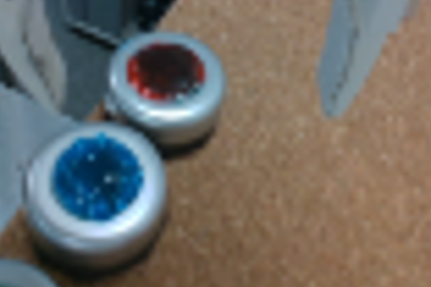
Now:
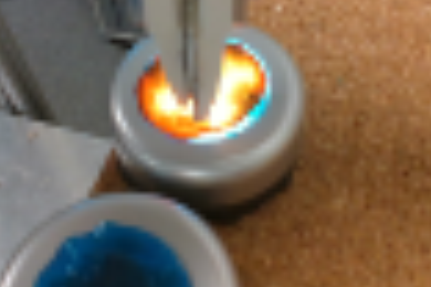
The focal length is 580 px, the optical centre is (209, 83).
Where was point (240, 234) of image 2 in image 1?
[169, 165]
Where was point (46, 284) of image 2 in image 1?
[64, 156]
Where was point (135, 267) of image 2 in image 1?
[112, 158]
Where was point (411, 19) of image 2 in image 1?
[302, 61]
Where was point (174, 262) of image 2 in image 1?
[133, 159]
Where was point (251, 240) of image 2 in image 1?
[174, 169]
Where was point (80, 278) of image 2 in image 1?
[83, 157]
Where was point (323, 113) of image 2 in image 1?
[234, 106]
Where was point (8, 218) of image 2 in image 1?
out of view
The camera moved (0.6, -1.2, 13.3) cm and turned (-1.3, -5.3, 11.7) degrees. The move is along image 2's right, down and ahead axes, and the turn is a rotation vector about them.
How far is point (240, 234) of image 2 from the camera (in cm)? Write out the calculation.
Match in image 1: (169, 165)
Lens distortion: small
Without the rotation = (169, 165) rotated by (1.3, 5.3, -11.7) degrees = (238, 153)
Parallax in y = 153 - 234 = -81 px
Pixels from centre = 153 - 83 = 70 px
Depth = (focal length × move down - pixels from centre × move ahead) / parallax = (580 × (-1.2) - 70 × 13.3) / (-81) = (-696 - 931) / (-81) = -1627 / (-81) = 20.1 cm
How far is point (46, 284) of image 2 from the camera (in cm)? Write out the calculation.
Match in image 1: (64, 156)
Lens distortion: small
Without the rotation = (64, 156) rotated by (1.3, 5.3, -11.7) degrees = (136, 164)
Parallax in y = 164 - 284 = -120 px
Pixels from centre = 164 - 83 = 81 px
Depth = (focal length × move down - pixels from centre × move ahead) / parallax = (580 × (-1.2) - 81 × 13.3) / (-120) = (-696 - 1077.3) / (-120) = -1773.3 / (-120) = 14.8 cm
